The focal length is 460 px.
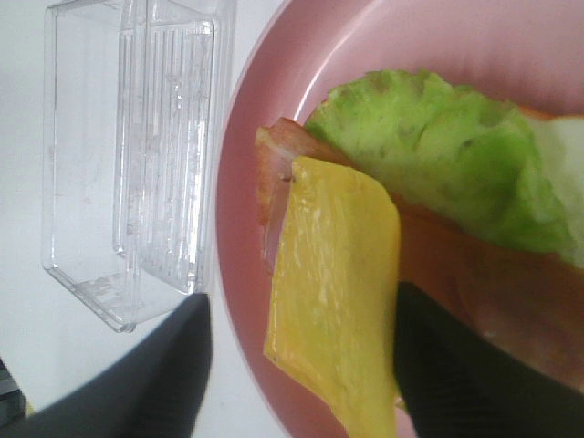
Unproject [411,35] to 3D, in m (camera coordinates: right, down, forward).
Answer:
(0.044, -0.061, 0.169)

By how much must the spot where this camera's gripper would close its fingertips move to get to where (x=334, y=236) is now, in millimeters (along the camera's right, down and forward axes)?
(11, -22, 1)

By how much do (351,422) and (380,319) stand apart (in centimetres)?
2.7

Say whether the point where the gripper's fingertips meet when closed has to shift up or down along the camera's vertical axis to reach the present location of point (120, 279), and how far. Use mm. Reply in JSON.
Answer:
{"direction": "down", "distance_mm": 23}

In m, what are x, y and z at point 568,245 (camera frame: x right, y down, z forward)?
(0.071, 0.011, 0.119)

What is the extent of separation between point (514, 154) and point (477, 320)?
4.7 centimetres

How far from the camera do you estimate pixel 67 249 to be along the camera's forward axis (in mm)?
356

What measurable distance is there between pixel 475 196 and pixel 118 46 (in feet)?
0.963

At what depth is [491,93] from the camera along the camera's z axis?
15.2 cm

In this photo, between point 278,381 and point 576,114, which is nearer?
point 576,114

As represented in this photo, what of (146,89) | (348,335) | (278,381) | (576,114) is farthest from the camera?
(146,89)

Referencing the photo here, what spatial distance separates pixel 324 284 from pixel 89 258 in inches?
11.96

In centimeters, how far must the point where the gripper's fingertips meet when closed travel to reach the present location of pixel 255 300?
10.0

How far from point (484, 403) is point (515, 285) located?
6.4 centimetres

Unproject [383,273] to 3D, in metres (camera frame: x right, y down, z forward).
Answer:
(0.023, 0.018, 0.113)

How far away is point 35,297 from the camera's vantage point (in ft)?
1.661

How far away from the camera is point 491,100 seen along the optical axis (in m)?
0.132

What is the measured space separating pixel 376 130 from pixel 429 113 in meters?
0.021

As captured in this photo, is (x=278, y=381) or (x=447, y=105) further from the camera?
(x=278, y=381)

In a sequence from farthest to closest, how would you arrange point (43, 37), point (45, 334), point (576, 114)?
1. point (45, 334)
2. point (43, 37)
3. point (576, 114)

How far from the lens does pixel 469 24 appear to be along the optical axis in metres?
0.154

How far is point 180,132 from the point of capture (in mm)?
287

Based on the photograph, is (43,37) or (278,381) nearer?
(278,381)

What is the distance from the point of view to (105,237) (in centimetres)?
36.6

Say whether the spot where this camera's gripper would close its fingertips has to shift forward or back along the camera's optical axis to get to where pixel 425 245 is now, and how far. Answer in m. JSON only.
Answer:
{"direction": "forward", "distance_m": 0.023}

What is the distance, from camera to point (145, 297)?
0.290 metres

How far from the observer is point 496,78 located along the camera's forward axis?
0.150m
